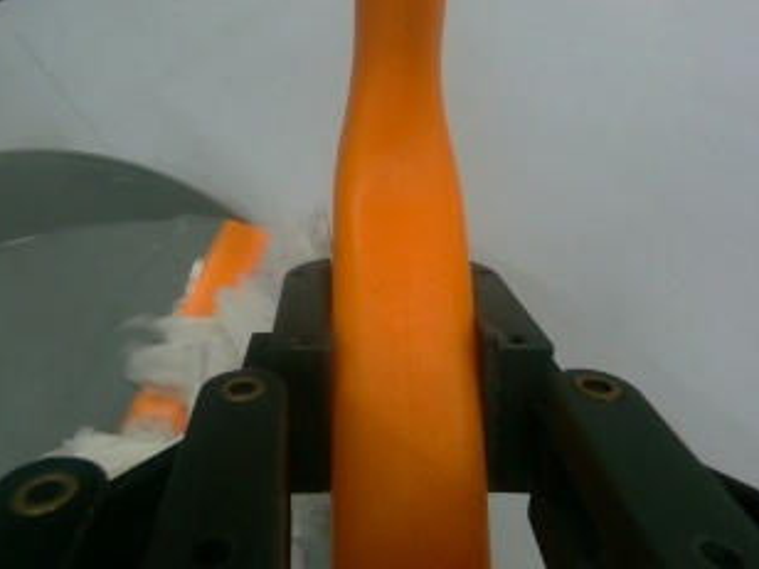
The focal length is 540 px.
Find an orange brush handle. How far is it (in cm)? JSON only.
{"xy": [410, 511], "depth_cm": 7.4}
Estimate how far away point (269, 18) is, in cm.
28.0
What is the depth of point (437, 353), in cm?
8.2
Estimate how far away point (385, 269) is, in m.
0.088
